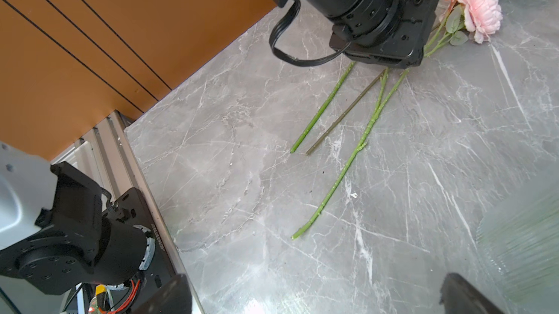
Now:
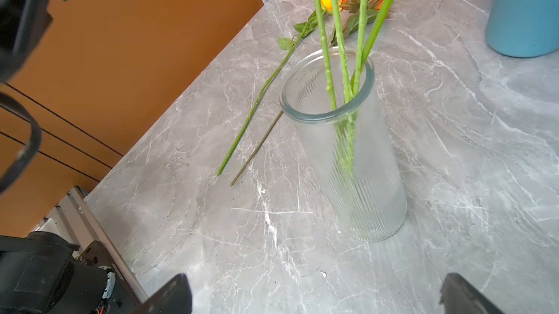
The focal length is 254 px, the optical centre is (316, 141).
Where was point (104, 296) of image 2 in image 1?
[141, 267]
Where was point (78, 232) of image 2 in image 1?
[115, 168]
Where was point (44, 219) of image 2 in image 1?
[80, 139]
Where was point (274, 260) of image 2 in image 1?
[368, 303]
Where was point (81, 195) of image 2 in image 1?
[122, 124]
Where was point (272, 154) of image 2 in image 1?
[369, 146]
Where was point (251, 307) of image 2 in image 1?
out of view
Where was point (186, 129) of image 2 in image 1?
[250, 78]
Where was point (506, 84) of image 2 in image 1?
out of view
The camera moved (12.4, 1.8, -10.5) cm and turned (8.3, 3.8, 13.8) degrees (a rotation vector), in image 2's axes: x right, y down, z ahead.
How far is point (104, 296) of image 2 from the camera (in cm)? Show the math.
Same point in image 1: (141, 267)
Lens distortion: small, but non-square pixels can throw off triangulation
Depth by eye ~ 36.5 cm
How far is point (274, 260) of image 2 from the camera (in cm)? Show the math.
Same point in image 1: (368, 303)
Lens distortion: small, but non-square pixels can throw off triangulation
Depth by eye ~ 32.6 cm
